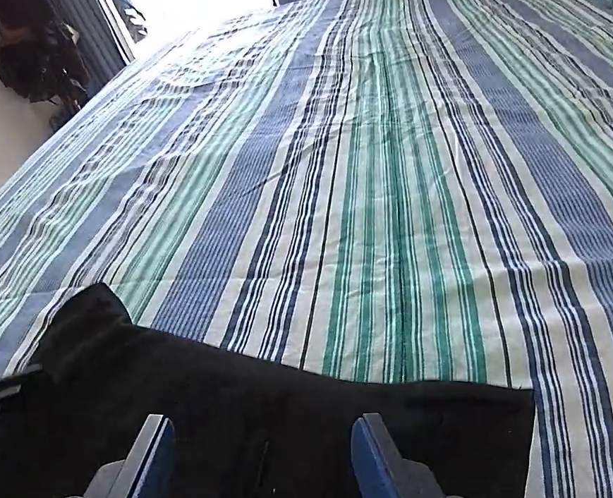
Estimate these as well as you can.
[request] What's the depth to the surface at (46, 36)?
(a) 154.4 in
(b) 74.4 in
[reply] b
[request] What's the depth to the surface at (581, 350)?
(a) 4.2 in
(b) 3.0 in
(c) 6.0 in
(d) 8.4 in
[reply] d
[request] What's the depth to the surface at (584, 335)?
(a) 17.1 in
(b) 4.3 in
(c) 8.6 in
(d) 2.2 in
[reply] c
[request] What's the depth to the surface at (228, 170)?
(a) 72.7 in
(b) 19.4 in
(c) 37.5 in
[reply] b
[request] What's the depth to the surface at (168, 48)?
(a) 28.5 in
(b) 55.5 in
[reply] b
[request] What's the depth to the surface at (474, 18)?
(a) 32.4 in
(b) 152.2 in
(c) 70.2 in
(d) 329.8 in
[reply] a
